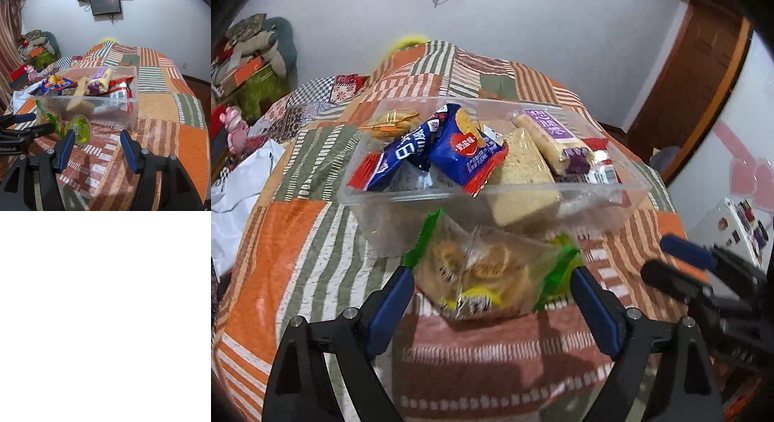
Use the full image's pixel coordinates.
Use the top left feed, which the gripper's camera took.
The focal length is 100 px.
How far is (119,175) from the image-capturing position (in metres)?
0.13

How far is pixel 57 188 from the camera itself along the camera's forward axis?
0.04m

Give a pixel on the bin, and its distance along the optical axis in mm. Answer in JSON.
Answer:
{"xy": [116, 103], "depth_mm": 160}

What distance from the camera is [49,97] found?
0.19 meters

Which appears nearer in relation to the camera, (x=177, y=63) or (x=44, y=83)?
(x=44, y=83)

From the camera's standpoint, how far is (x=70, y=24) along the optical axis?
1.12 meters

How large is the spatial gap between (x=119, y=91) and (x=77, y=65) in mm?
471

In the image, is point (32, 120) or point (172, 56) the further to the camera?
point (172, 56)

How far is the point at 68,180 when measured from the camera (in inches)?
4.61

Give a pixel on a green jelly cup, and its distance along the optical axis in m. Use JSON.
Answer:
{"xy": [82, 130], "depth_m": 0.177}

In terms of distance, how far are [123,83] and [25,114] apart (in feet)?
0.72

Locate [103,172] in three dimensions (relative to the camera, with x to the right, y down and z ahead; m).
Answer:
(-0.002, 0.105, 0.131)

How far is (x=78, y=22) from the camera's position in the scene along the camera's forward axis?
43.28 inches

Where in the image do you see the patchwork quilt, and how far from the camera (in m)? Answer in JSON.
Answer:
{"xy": [156, 105], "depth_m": 0.226}

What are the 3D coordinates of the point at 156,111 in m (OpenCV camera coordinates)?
(0.118, 0.014, 0.210)

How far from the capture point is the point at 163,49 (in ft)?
3.80

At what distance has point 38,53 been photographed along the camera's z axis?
1162mm

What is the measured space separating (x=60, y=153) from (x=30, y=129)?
0.07 m

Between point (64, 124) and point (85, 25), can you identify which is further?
point (85, 25)

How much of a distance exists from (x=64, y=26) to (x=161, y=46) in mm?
1537
